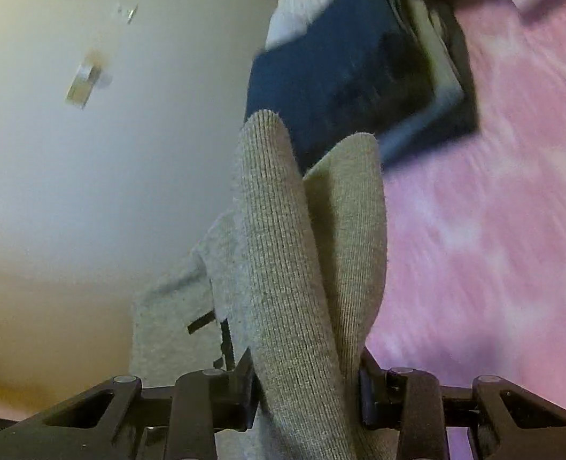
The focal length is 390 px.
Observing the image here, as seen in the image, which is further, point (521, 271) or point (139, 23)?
point (139, 23)

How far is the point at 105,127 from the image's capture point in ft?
4.460

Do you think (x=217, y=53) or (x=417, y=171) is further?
(x=217, y=53)

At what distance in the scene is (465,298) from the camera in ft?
1.279

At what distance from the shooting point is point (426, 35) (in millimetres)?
458

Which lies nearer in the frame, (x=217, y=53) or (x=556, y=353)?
(x=556, y=353)

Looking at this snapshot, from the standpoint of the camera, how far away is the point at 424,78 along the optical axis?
428 millimetres

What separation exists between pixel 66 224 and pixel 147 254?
351 millimetres

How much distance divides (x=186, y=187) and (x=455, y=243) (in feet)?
4.186

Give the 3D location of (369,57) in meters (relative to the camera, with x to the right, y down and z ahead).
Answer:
(0.092, -0.188, 0.399)

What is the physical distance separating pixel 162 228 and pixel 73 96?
0.632m

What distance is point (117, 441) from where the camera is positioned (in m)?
0.061

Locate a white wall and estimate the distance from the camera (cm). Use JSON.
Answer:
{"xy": [40, 129], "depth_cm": 124.4}

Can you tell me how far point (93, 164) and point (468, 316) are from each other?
1379mm

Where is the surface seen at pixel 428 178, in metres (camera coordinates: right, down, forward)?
(0.186, -0.067, 0.488)

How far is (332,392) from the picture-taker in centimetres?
9.8

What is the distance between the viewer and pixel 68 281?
1.384 meters

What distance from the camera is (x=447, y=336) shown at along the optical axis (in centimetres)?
39.2
